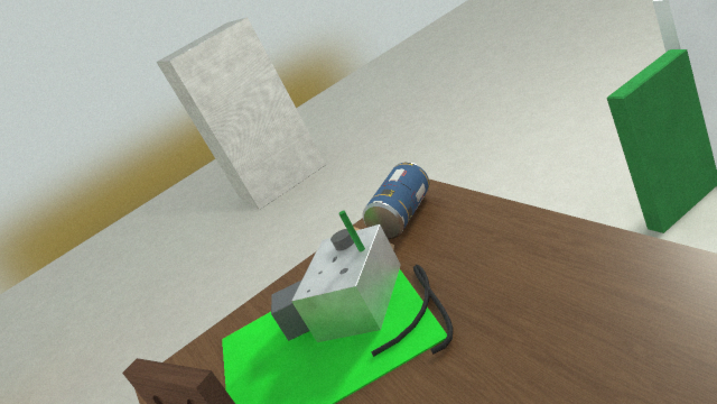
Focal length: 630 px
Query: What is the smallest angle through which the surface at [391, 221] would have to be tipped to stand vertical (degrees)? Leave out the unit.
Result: 0
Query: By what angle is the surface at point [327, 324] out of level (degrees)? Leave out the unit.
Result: 90
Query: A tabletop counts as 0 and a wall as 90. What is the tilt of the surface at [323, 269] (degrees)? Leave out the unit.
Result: 0
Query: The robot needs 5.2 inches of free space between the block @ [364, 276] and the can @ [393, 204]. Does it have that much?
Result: No
